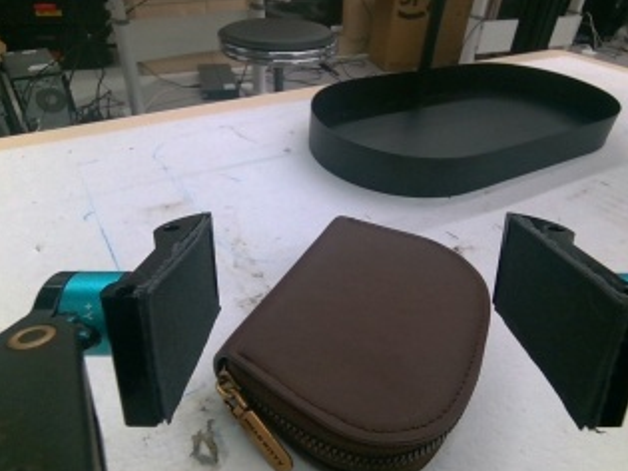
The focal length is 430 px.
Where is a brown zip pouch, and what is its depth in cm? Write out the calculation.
Position in the image: (345, 364)
Edges: (280, 283), (448, 433)
Apparent span = √((448 − 280)² + (433 − 283)²) = 225 px
Real span ≈ 8.3 cm
Distance = focal length × real span / apparent span = 430 × 8.3 / 225 = 15.9 cm
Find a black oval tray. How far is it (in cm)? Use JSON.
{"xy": [429, 132], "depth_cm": 38.0}
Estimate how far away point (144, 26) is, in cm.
164.7
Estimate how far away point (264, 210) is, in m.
0.273
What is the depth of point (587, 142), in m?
0.352
